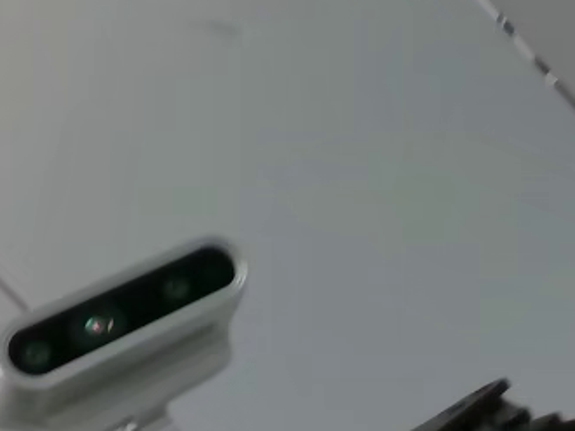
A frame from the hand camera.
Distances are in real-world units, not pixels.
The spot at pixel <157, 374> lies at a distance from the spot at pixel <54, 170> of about 0.484 meters.
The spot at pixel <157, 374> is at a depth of 0.292 meters.
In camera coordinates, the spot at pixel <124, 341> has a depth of 0.275 meters.
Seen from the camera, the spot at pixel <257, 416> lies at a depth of 0.761 meters.
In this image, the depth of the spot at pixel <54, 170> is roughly 0.753 meters.
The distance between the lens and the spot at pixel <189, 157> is 0.766 meters.
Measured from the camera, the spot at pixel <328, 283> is 0.774 meters away.
